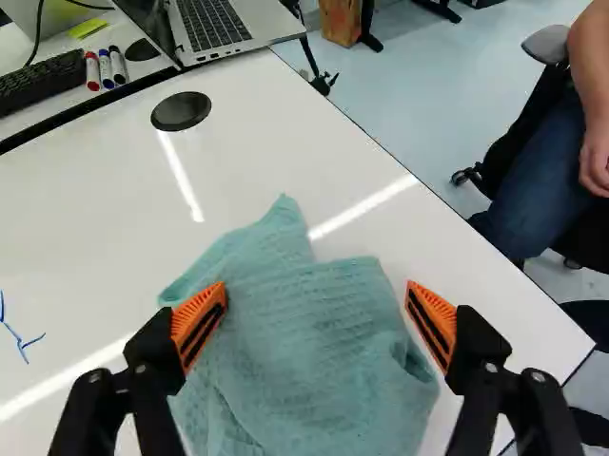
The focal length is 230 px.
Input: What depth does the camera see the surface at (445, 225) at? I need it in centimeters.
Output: 23.4 centimeters
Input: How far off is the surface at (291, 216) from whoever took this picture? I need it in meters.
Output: 0.232 meters
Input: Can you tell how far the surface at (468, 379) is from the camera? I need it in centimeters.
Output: 10.5 centimeters
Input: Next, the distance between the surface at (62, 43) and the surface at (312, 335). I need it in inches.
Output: 31.2 inches
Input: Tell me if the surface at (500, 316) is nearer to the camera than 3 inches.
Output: no
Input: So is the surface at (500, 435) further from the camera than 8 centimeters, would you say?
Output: yes
